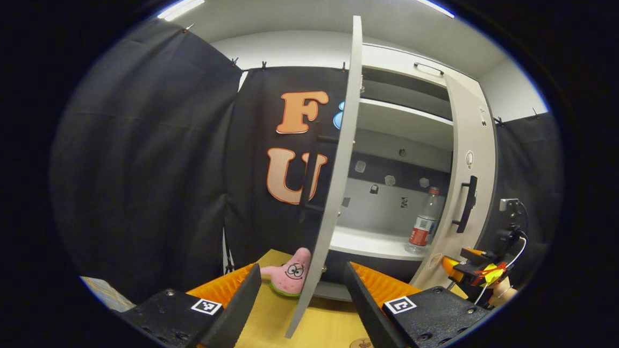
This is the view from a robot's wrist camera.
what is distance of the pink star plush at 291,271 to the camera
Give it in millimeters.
484 millimeters from the camera.
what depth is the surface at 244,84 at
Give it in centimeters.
Depth: 93.4 centimeters.
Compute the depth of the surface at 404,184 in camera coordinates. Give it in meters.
Looks like 0.661 meters.
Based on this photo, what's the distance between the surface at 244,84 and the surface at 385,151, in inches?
That's roughly 38.0 inches.
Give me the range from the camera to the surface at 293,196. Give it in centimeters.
I'd say 88.6 centimeters.
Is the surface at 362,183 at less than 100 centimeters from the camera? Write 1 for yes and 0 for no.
1
